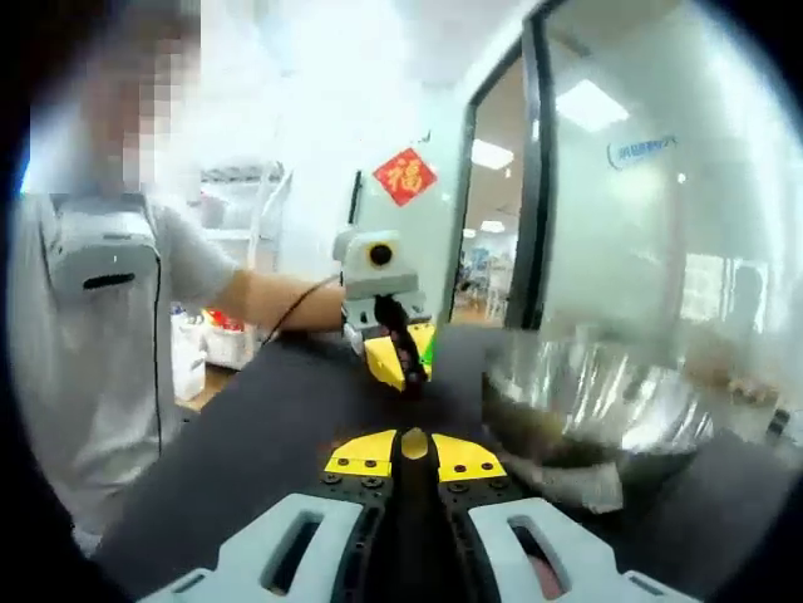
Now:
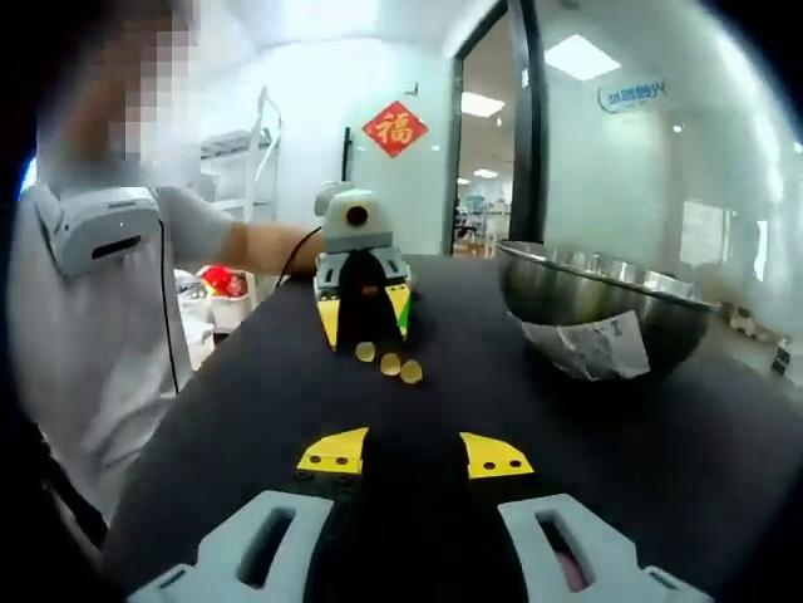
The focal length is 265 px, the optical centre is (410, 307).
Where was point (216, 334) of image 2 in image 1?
[209, 364]
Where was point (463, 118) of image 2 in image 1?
[473, 168]
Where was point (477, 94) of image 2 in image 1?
[489, 144]
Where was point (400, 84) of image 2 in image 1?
[414, 130]
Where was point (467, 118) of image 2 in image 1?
[477, 169]
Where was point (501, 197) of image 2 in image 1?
[505, 252]
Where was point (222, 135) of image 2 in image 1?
[237, 163]
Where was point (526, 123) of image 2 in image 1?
[534, 177]
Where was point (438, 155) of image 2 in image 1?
[446, 205]
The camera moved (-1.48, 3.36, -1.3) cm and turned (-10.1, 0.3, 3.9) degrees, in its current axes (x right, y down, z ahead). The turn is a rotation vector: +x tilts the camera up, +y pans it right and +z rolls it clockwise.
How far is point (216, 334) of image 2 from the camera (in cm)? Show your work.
Same point in image 1: (209, 364)
Lens distortion: too large to triangulate
Estimated depth ≈ 158.7 cm
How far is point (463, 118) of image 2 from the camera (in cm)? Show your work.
Same point in image 1: (473, 168)
Lens distortion: too large to triangulate
Estimated depth ≈ 155.1 cm
